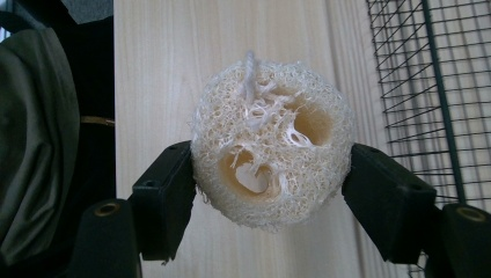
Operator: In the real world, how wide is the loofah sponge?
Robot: 4.9 centimeters
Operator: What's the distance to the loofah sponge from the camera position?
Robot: 7.5 centimeters
